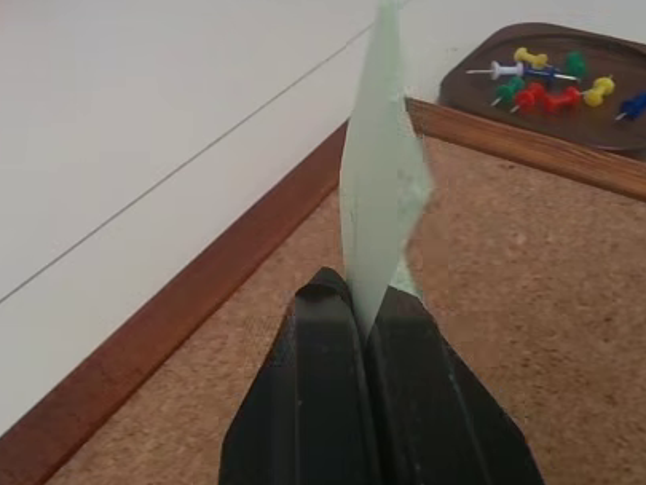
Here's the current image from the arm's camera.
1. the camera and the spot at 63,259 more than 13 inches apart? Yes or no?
No.
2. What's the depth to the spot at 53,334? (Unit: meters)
The depth is 0.187 meters.
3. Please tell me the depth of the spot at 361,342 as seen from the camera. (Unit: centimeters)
Maybe 7.6 centimeters.
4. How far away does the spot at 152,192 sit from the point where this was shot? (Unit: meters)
The spot at 152,192 sits about 0.238 meters away.
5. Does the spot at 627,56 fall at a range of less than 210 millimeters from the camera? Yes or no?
No.
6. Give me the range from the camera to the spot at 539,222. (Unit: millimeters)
I'd estimate 202 millimeters.
